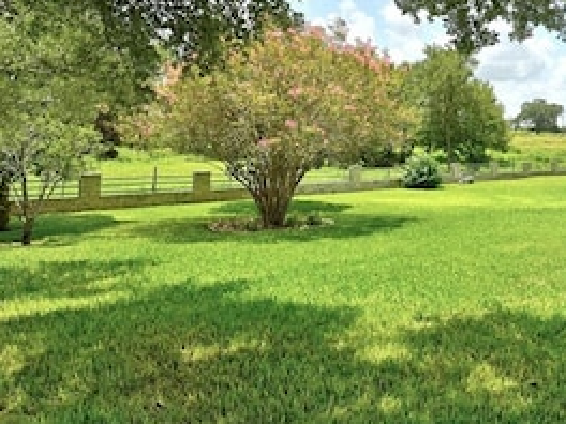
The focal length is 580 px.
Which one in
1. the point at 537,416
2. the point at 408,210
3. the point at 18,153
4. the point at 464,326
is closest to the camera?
the point at 537,416

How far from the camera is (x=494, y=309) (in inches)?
242

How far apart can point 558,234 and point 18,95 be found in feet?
34.5

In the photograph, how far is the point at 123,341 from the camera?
5.89 metres

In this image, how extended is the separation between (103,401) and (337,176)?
2784 centimetres

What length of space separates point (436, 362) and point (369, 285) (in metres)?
3.06

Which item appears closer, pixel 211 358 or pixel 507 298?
pixel 211 358

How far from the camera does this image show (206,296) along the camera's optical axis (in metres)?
7.64

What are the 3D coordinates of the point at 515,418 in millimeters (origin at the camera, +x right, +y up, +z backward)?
(1480, -1297, -3585)

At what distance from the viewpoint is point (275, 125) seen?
47.6 feet

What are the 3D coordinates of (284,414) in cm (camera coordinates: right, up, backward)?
(7, -126, -399)

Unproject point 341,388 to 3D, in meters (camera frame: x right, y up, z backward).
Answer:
(0.47, -1.23, -4.32)

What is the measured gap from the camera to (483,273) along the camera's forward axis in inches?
321

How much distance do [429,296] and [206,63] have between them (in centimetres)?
391

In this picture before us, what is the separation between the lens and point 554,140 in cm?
7133

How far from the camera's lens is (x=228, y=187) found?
87.1ft

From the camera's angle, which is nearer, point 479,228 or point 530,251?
point 530,251

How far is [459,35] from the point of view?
6451 mm

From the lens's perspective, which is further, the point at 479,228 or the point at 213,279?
the point at 479,228

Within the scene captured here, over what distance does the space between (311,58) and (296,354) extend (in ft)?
34.8

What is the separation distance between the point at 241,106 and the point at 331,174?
19231 millimetres

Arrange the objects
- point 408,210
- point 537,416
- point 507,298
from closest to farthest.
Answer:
point 537,416
point 507,298
point 408,210

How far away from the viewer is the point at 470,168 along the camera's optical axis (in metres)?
35.9
